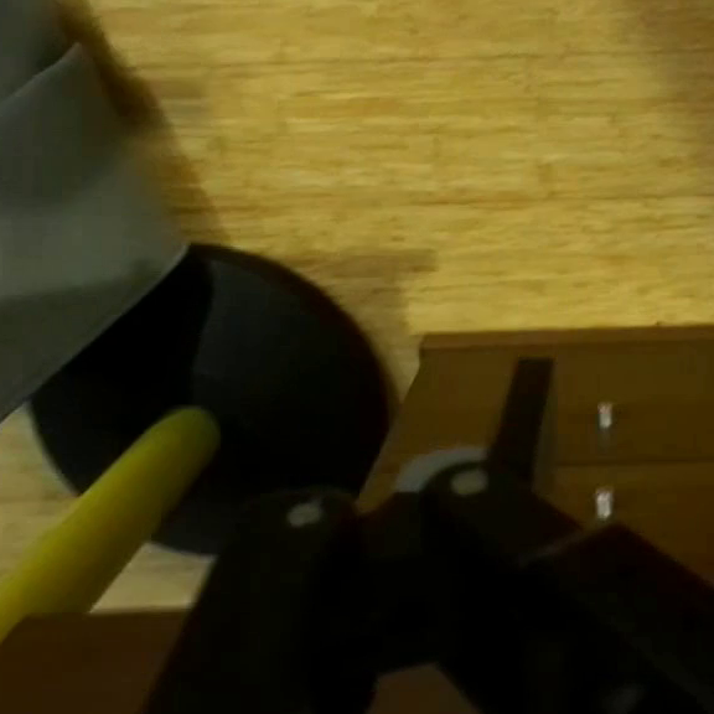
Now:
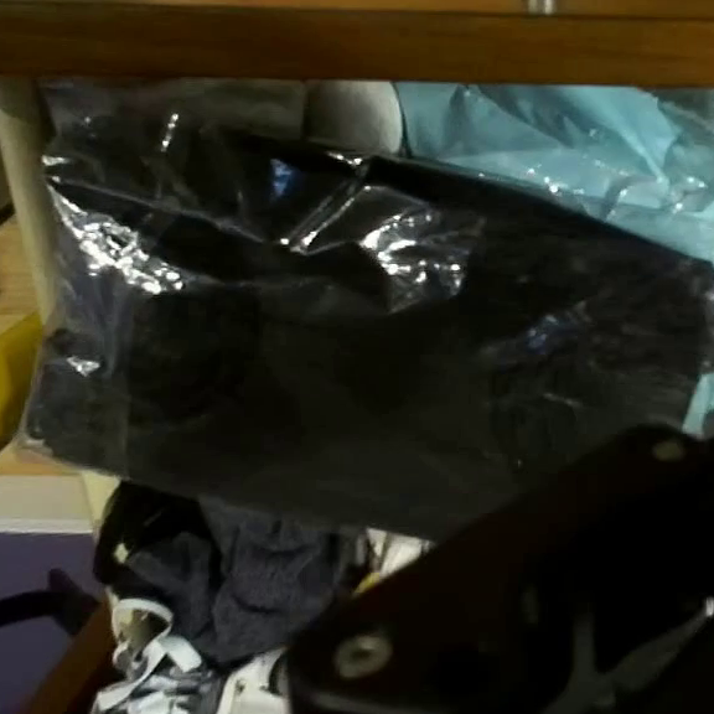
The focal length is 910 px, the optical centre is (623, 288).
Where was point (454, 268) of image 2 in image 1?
out of view
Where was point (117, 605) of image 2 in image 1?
out of view
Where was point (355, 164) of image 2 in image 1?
out of view
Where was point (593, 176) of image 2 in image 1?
out of view
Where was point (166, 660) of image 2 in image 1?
out of view
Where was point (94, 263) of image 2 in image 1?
out of view
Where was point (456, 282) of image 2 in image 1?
out of view
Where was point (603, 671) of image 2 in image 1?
on the gripper
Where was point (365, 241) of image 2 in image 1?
out of view
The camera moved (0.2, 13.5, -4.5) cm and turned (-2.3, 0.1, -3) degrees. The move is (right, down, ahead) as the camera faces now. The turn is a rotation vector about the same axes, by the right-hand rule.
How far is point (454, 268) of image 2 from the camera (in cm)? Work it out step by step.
Same point in image 1: out of view, so can't triangulate
Estimated depth ~ 24.6 cm
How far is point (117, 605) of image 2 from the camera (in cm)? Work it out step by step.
Same point in image 1: out of view, so can't triangulate
Estimated depth ~ 29.7 cm
